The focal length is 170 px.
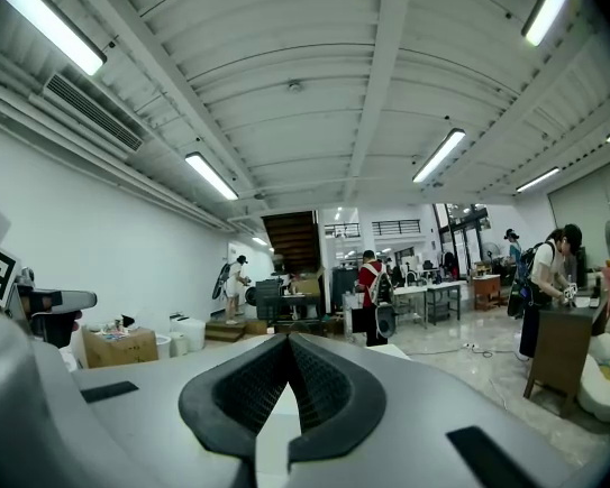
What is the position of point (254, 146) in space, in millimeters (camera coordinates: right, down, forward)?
(-627, -1252, 1948)

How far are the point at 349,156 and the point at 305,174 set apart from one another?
2.566ft

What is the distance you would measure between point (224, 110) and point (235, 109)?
0.12m

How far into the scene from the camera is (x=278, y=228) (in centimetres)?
425.0

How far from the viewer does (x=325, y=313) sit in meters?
3.21

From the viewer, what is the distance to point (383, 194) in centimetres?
346.3

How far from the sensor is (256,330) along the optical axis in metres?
3.10

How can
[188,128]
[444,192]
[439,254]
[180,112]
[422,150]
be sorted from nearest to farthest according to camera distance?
1. [180,112]
2. [188,128]
3. [422,150]
4. [444,192]
5. [439,254]

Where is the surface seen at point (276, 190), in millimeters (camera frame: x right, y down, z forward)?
(-527, -1031, 3134)

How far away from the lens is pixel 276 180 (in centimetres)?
280.2

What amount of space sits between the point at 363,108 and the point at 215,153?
184.9cm

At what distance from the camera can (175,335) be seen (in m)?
1.81

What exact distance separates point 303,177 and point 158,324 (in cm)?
338.3

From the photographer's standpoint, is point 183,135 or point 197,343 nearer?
point 183,135

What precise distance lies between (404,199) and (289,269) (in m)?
3.44

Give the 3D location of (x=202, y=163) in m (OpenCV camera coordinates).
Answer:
(-1.128, -0.919, 1.618)

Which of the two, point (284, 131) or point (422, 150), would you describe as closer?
point (284, 131)

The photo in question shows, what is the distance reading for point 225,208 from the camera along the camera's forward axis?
3558 millimetres

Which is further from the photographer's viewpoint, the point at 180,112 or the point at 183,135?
the point at 183,135

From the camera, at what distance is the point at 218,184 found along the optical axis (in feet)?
6.84

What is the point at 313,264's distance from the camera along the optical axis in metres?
4.82

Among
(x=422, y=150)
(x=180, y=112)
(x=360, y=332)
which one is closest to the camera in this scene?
(x=180, y=112)

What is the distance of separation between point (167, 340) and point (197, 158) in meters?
2.26
